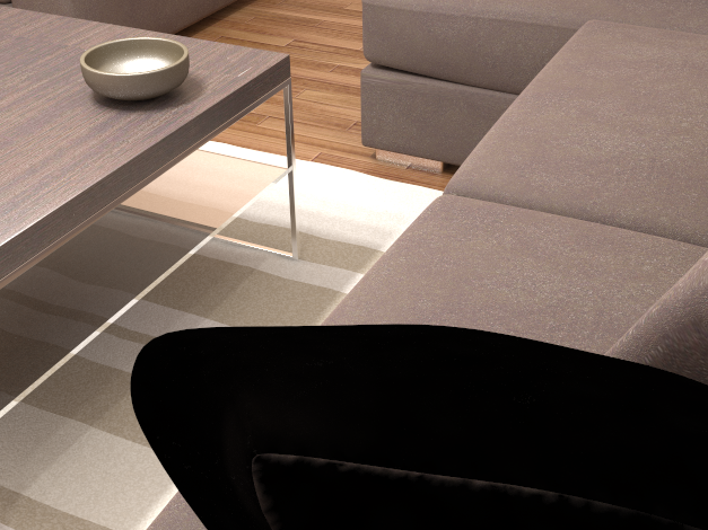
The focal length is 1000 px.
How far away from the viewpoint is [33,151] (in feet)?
6.13

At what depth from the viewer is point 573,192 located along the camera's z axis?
171cm

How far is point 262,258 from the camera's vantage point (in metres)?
2.57

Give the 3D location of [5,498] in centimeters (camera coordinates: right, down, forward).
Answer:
(-65, 43, 190)

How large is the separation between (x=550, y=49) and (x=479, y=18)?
21cm

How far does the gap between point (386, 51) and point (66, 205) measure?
1349 millimetres

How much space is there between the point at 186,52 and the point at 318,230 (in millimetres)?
757

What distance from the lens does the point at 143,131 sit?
1.94 metres

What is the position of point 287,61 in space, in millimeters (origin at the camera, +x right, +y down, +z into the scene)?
(-152, -466, 2274)

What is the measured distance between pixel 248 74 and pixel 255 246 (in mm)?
571

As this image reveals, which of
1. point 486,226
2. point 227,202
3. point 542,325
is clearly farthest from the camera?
point 227,202

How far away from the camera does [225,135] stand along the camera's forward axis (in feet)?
10.6

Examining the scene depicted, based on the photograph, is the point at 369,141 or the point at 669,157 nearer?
the point at 669,157

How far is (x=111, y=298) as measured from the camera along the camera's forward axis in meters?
1.97

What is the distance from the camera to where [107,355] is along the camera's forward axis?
2250mm

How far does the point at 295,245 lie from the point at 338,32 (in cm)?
175

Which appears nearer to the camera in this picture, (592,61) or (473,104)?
(592,61)

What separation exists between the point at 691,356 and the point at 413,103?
203cm

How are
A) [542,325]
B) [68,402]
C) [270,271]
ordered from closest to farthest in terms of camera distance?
[542,325], [68,402], [270,271]

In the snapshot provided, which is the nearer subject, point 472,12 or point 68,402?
point 68,402

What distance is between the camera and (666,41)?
2.31 m

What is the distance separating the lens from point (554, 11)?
2.55 meters

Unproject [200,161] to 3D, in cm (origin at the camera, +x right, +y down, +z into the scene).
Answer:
(-38, -25, 246)
